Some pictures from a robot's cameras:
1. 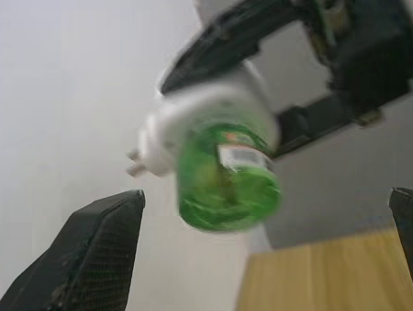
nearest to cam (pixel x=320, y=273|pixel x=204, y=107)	Pixel x=204, y=107.
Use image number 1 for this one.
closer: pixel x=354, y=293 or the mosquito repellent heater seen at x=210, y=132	The mosquito repellent heater seen at x=210, y=132.
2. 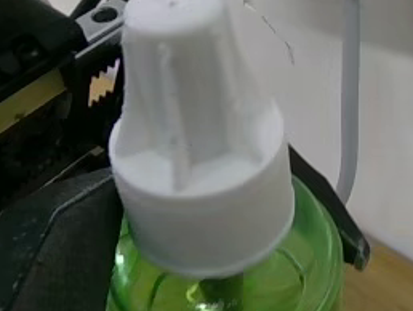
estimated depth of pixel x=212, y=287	0.103m.
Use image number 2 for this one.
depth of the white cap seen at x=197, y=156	0.088m.
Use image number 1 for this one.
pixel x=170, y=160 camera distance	0.158m.
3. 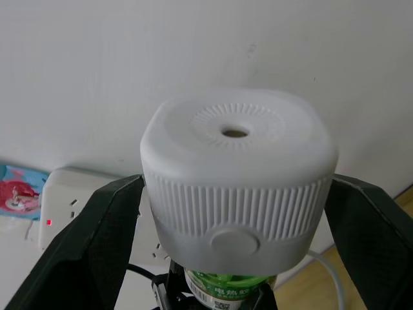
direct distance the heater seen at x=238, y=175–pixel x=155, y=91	0.182m.
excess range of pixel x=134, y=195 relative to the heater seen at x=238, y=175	0.021m.
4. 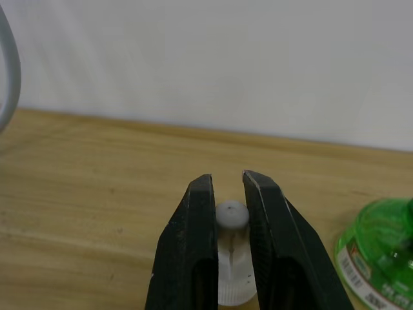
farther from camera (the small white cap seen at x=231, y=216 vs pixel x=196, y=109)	Pixel x=196, y=109.
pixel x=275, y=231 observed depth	0.064m.
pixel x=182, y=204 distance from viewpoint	0.075m.
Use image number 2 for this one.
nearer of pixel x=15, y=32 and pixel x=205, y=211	Pixel x=205, y=211.
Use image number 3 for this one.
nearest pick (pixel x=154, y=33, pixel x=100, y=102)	Pixel x=154, y=33.
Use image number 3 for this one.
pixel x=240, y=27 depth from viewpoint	0.198m.
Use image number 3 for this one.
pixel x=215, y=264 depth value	0.075m.
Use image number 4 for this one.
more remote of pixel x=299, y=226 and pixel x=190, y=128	Pixel x=190, y=128.
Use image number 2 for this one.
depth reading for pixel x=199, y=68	0.081m.
